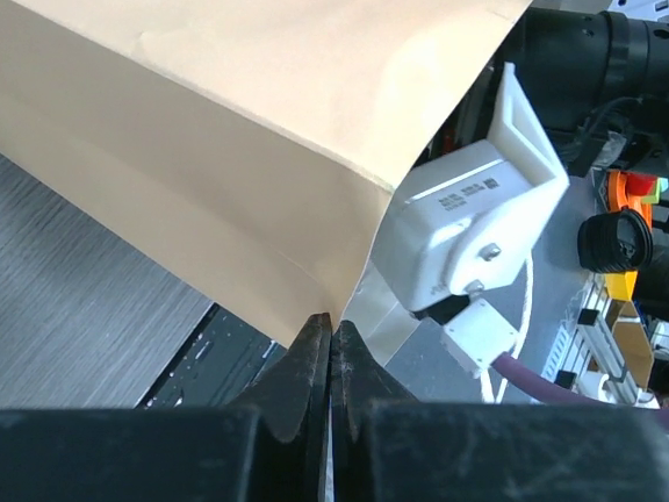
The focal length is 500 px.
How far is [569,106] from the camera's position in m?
0.18

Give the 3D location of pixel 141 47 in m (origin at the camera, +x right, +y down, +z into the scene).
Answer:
(-0.044, -0.046, 0.114)

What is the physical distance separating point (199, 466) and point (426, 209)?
0.363 ft

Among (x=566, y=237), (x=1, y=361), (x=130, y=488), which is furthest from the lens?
(x=566, y=237)

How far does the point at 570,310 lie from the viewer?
0.75 meters

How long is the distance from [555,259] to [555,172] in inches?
24.89

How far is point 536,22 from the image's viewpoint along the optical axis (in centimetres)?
17.8

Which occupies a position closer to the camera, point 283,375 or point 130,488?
point 130,488

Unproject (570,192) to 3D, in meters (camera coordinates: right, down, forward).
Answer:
(0.348, -0.086, 0.735)

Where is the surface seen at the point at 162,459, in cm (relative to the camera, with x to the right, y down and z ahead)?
(-1.1, 1.3, 3.1)

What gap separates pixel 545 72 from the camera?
0.18 m

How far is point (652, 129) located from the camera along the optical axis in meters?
0.18

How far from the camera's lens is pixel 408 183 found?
0.14m

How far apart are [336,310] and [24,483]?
0.11 metres

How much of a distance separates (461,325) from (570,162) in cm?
8.7

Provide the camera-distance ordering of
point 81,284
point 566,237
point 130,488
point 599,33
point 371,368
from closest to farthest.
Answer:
point 130,488
point 371,368
point 599,33
point 81,284
point 566,237

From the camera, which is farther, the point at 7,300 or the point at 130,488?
the point at 7,300

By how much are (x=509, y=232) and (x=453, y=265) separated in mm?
18

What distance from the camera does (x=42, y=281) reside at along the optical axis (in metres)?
0.30

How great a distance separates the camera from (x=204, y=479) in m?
0.03

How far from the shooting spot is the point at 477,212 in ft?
0.43

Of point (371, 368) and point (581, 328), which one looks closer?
point (371, 368)

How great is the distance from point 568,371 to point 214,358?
0.58m
